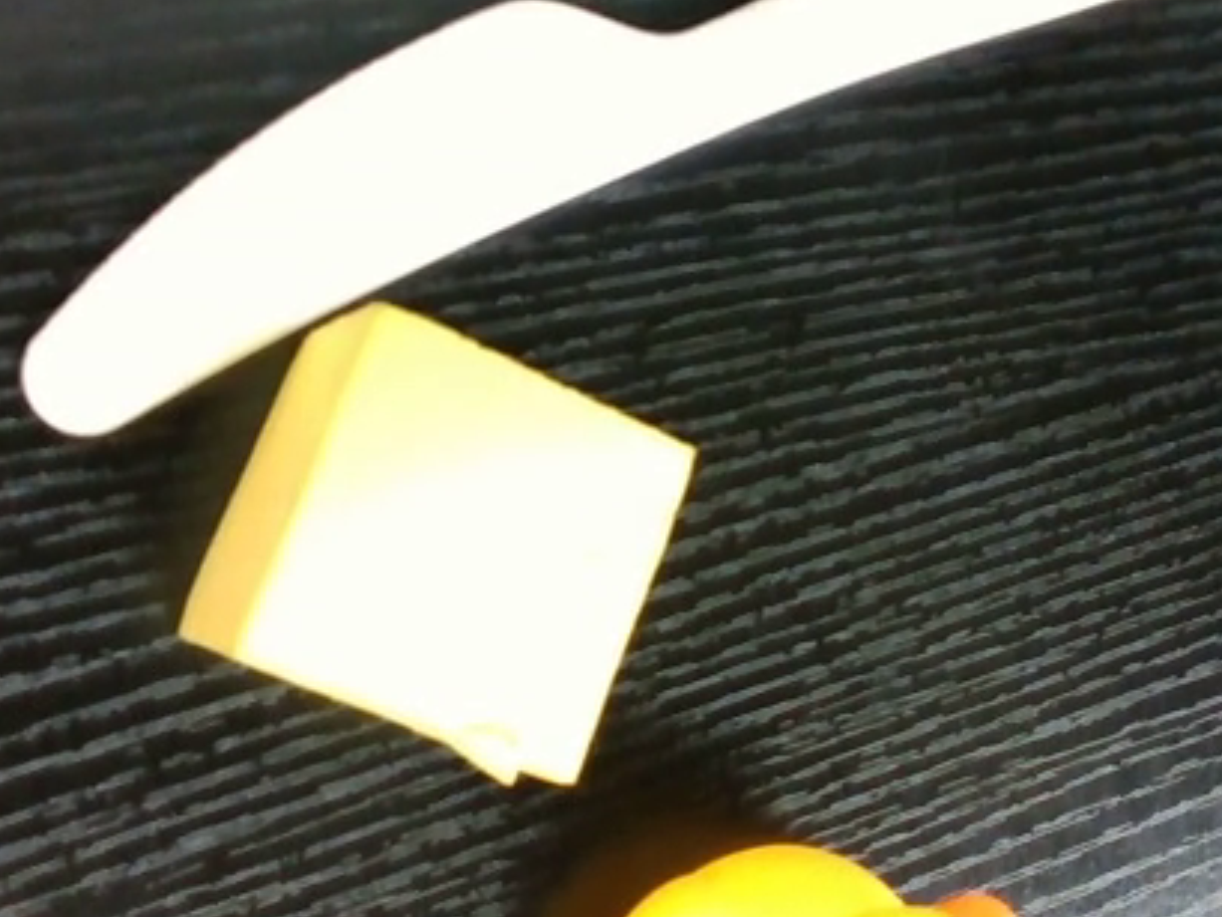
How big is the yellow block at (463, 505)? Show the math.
Real size ≈ 3.5 cm
Edge pixels: (372, 709), (525, 368)
Size in pixels = √((525 − 372)² + (709 − 368)²) = 374 px
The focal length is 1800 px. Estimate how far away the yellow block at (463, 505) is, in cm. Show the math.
Depth = focal length × real size / size in pixels = 1800 × 3.5 / 374 = 16.8 cm
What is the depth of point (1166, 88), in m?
0.248
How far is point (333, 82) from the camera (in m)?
0.199
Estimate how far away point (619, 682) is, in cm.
21.3
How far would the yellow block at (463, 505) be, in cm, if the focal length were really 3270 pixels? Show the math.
Depth = focal length × real size / size in pixels = 3270 × 3.5 / 374 = 30.6 cm
